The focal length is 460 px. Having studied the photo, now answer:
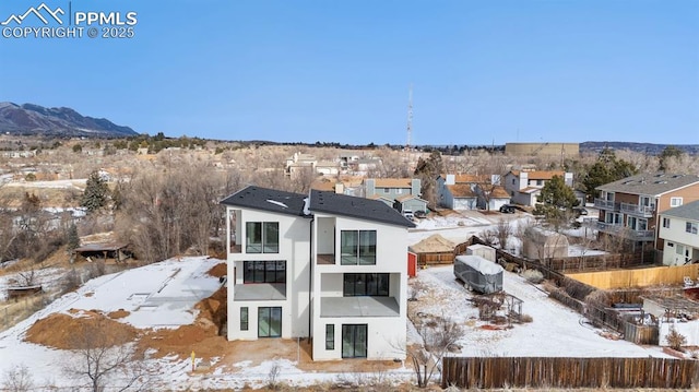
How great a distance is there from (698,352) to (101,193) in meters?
63.8

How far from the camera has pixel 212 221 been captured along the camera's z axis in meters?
45.8

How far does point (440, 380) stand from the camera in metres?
16.6

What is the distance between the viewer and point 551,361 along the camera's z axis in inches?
635

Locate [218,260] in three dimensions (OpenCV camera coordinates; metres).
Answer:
(-9.82, 4.85, 34.41)

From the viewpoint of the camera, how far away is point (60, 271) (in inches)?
1494

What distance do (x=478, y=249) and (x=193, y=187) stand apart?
96.9 ft

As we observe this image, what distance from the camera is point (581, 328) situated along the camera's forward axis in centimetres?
2178

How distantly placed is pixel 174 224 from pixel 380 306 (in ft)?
97.6

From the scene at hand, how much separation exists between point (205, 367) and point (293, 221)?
22.5 feet

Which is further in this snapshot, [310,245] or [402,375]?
[310,245]

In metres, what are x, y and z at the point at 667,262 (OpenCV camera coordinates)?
(22.98, 4.81, 33.00)

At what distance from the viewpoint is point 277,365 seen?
58.1 ft

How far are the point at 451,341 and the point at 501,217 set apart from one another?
37608mm

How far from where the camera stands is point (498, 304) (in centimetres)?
2381

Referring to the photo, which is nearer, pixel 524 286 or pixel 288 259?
pixel 288 259

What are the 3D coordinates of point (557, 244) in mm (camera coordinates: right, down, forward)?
(15375, 3551, 33781)

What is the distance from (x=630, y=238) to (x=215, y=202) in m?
37.6

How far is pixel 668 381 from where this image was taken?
1628 centimetres

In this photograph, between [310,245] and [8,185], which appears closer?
[310,245]

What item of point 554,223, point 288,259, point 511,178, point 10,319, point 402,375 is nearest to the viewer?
point 402,375

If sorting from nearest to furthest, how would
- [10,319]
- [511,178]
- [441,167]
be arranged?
[10,319], [511,178], [441,167]

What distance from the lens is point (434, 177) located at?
70875mm
